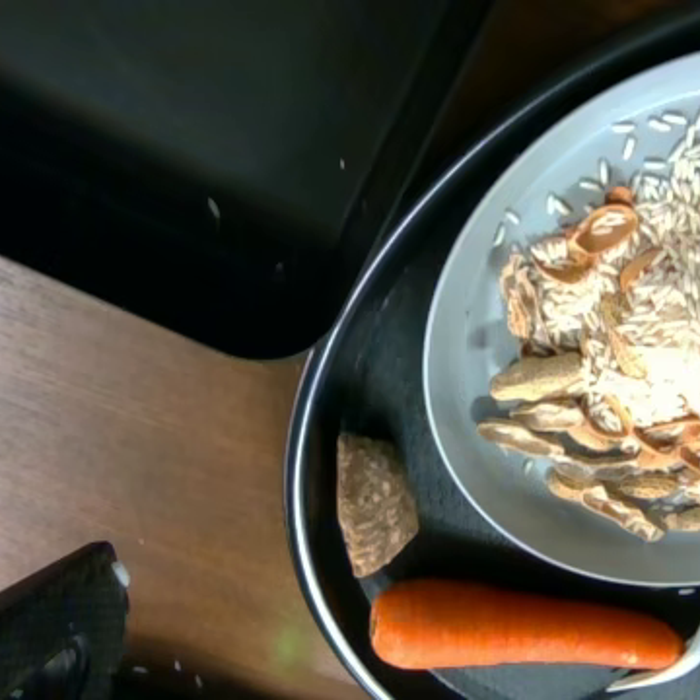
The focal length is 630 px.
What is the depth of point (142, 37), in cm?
17.7
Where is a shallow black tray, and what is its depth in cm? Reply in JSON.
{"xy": [105, 158], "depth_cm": 19.0}
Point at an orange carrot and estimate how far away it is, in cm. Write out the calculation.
Position in the image: (524, 627)
Edge pixels: (370, 625), (667, 625)
Apparent span = 667 − 370 = 297 px
Actual span ≈ 12.6 cm
Distance from the camera = focal length × actual span ÷ apparent span = 630 × 12.6 ÷ 297 = 26.7 cm
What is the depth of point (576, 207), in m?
0.194
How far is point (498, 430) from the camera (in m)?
0.228
